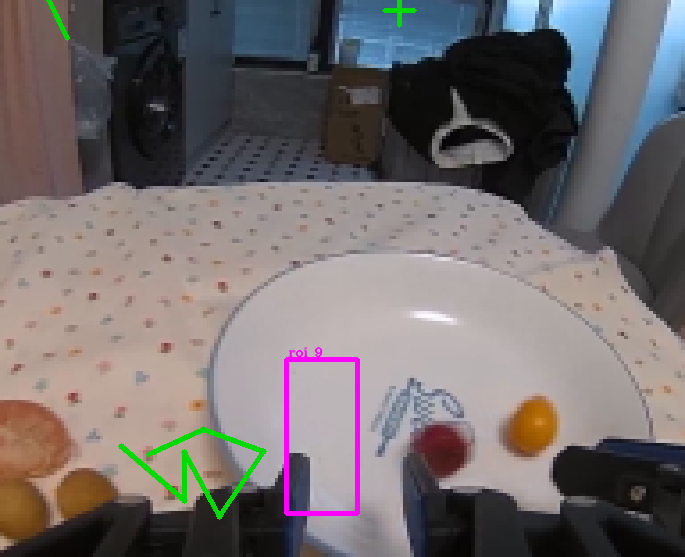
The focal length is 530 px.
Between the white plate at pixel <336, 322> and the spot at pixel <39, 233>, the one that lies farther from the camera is the spot at pixel <39, 233>.
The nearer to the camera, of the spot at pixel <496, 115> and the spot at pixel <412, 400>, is the spot at pixel <412, 400>.
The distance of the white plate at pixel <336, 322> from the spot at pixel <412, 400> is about 5.9 cm.
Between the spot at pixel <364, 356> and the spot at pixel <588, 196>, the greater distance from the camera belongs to the spot at pixel <588, 196>.
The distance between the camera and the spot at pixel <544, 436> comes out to 22.8 cm.
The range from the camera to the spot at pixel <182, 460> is 21.5 cm.
